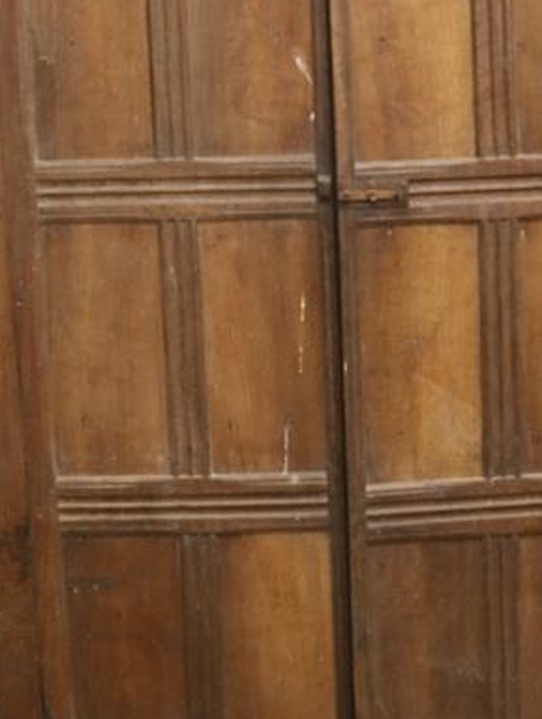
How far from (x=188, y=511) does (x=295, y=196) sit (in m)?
0.56

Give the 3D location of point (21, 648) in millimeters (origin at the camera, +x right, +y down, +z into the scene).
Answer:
(-423, 489, 2796)

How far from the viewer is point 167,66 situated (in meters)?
2.54

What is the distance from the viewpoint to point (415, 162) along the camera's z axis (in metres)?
2.54

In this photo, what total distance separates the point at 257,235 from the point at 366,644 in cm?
71

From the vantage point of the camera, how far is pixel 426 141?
2538 millimetres

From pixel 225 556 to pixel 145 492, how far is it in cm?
17

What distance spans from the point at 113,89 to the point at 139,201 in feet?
0.60

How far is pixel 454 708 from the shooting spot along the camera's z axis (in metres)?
2.77

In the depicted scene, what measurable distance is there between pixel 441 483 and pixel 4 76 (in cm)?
97

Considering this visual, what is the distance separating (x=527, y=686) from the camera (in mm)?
2762

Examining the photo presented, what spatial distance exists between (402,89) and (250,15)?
0.27m

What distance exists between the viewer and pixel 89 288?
264 cm

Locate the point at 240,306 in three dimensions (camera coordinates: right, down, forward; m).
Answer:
(-0.05, -0.09, 2.63)

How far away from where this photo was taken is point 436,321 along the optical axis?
8.56 feet

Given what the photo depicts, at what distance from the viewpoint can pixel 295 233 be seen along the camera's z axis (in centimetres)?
259

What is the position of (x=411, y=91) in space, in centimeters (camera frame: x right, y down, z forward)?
(22, -42, 252)

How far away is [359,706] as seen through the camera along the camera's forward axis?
2750mm
